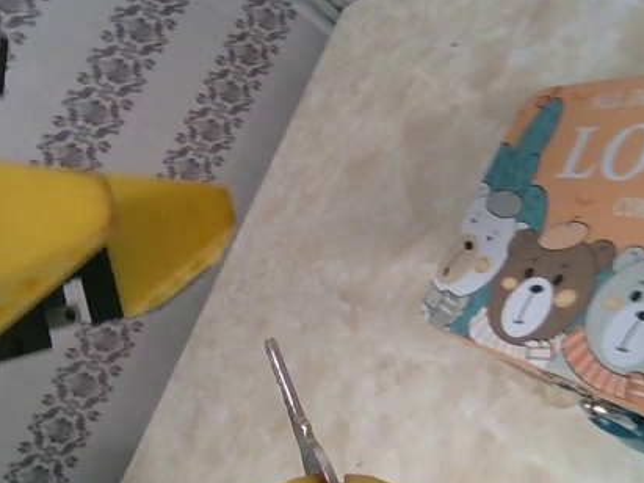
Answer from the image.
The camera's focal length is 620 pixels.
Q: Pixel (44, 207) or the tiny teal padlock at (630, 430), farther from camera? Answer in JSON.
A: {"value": "tiny teal padlock at (630, 430)"}
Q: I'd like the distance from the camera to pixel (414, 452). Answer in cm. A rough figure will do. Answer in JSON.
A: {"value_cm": 36}
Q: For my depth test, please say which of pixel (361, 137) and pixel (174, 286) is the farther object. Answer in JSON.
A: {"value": "pixel (361, 137)"}
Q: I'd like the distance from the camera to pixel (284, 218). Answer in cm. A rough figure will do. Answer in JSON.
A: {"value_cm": 67}
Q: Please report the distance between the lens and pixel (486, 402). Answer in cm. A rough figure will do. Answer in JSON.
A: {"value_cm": 33}
